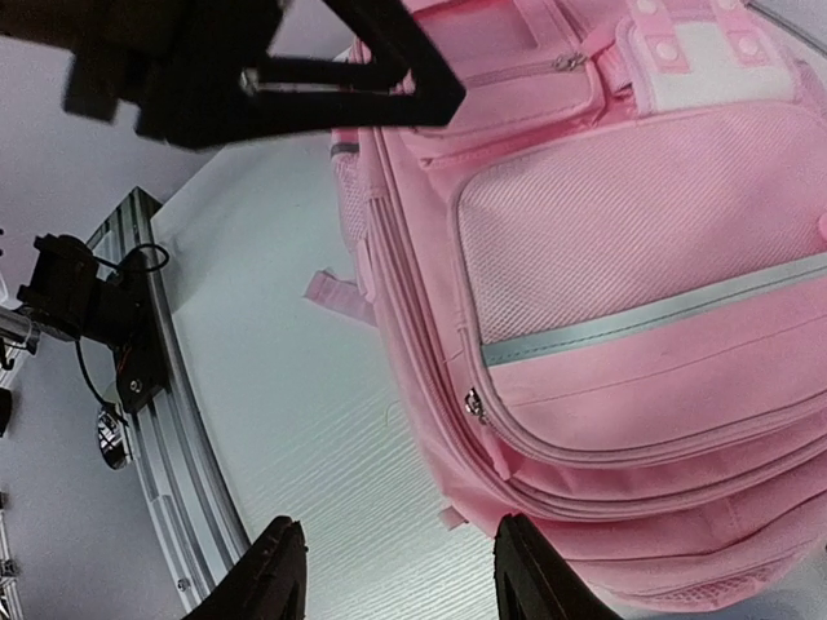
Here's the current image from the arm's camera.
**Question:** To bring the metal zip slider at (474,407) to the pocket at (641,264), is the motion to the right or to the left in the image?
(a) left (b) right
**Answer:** (b)

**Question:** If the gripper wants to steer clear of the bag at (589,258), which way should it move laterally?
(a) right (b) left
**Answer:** (b)

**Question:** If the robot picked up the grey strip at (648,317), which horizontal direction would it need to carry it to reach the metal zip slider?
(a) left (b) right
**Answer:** (a)

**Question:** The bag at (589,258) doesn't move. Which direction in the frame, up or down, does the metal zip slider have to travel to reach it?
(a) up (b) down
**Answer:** (a)

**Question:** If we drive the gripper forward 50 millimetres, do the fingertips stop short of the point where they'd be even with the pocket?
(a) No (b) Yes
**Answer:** (b)

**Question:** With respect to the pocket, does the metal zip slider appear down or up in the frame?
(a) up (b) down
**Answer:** (b)

